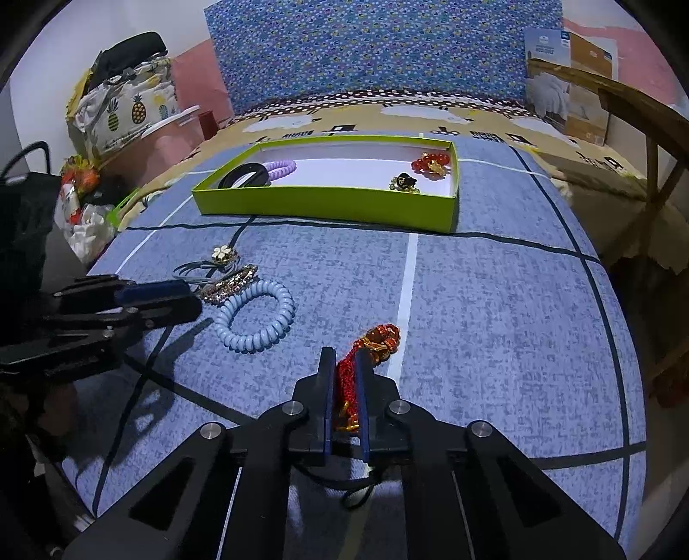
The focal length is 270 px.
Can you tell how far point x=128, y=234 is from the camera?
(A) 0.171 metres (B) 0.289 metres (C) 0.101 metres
B
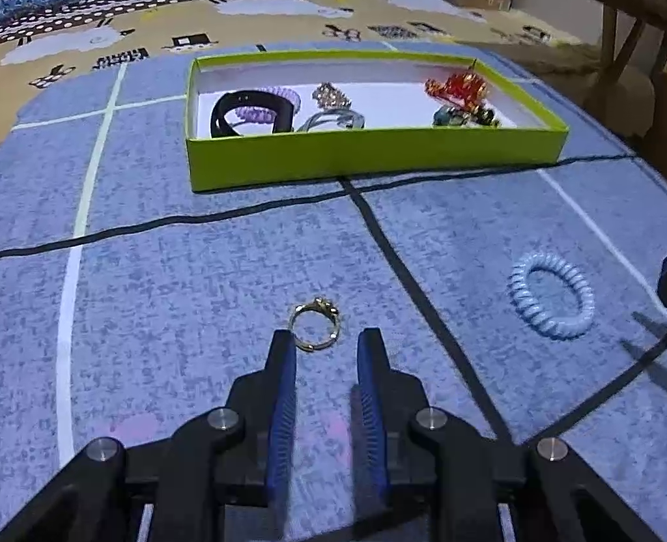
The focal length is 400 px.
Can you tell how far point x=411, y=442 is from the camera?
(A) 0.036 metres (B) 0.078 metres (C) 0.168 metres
B
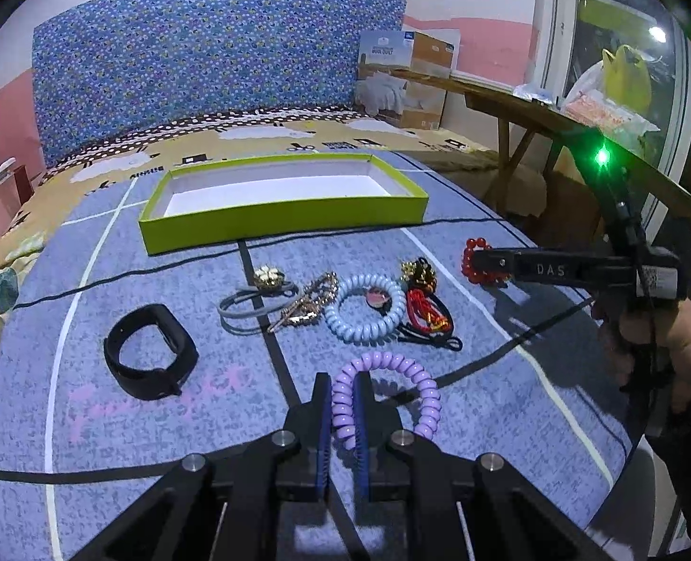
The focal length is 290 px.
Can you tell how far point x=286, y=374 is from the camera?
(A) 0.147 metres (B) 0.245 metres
A
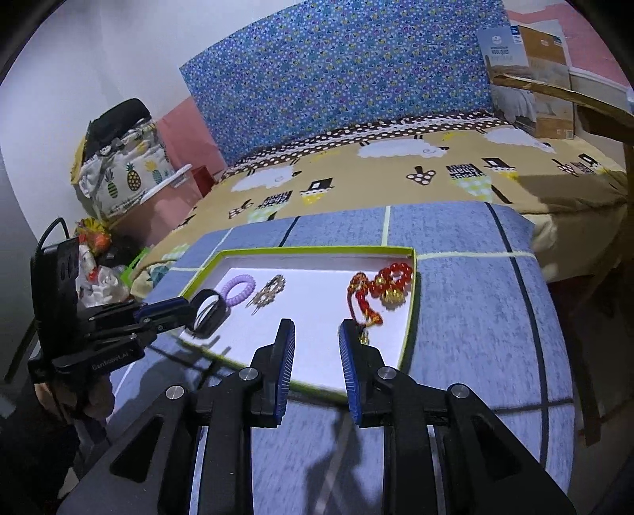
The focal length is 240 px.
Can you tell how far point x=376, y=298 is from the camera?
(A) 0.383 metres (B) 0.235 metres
B
